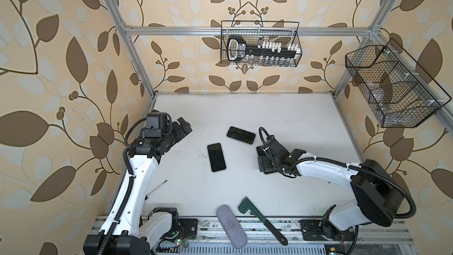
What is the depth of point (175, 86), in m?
1.236
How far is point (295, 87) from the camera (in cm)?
122.3
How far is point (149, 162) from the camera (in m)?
0.487
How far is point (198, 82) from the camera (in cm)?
120.6
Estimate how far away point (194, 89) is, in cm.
124.7
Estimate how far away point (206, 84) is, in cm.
121.5
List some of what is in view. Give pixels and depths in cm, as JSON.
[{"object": "left black smartphone", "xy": [217, 163], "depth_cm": 92.5}]
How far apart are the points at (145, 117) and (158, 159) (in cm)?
72.9
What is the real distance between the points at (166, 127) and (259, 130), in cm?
33.2
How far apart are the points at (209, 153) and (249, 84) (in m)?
0.513
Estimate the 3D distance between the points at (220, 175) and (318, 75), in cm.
80.0
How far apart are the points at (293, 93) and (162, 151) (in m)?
0.958
